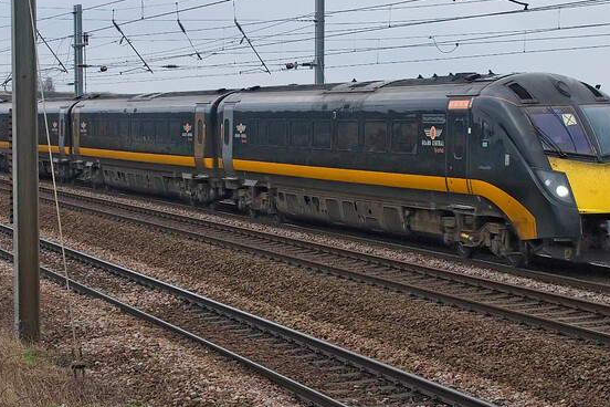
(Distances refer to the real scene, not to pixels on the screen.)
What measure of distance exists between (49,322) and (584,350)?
22.1 ft

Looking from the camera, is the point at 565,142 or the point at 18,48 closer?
the point at 18,48

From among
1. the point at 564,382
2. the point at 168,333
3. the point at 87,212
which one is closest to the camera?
the point at 564,382

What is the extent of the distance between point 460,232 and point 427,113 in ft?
7.17

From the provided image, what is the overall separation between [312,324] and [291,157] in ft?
28.4

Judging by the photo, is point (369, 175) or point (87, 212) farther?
point (87, 212)

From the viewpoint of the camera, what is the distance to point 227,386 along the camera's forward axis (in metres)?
9.02

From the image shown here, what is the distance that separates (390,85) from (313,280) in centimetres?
549

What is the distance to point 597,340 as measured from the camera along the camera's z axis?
10.0 metres

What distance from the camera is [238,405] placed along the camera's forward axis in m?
8.49

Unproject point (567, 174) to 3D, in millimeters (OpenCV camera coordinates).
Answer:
(3972, -445, 13635)

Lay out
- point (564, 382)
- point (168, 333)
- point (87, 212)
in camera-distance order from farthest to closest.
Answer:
1. point (87, 212)
2. point (168, 333)
3. point (564, 382)

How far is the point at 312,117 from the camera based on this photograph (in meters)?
19.2

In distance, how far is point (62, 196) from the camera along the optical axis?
92.5 feet

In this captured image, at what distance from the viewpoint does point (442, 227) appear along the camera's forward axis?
16104 mm

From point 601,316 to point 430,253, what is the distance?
499 centimetres

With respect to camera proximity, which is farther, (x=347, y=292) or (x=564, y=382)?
(x=347, y=292)

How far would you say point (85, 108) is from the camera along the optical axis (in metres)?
31.0

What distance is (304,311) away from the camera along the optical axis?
12446mm

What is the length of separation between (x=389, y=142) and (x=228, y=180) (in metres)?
7.06

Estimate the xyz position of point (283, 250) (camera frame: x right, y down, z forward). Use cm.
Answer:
(-40, 86, 1656)

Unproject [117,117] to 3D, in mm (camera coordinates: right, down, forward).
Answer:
(-5969, -2730, 28554)

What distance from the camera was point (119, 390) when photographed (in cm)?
888
